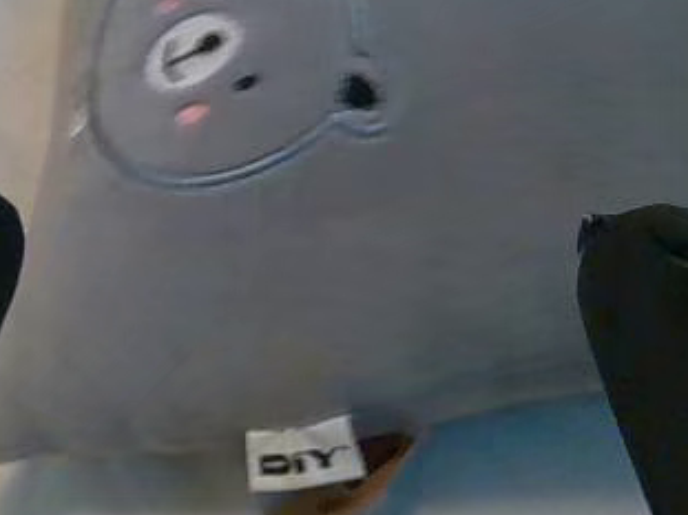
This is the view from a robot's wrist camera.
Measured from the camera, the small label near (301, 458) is 20cm away.
